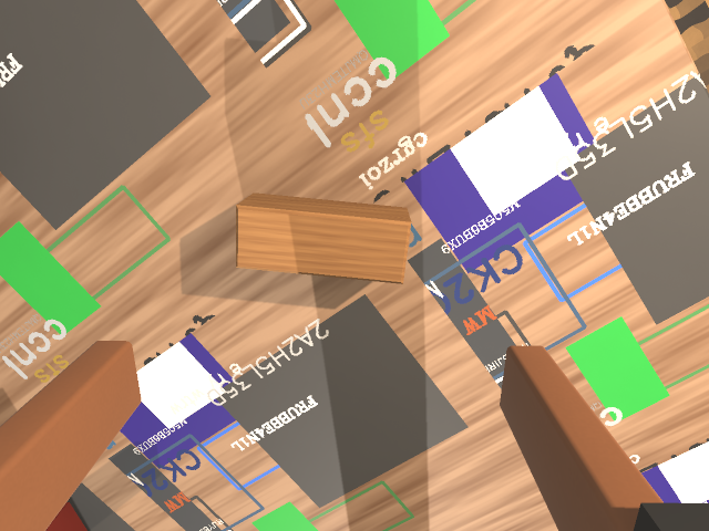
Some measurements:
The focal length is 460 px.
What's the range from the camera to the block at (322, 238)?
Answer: 21.7 centimeters
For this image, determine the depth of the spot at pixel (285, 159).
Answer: 24.1 centimeters
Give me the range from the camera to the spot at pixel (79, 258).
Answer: 26.5 centimeters
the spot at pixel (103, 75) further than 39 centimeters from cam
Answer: no
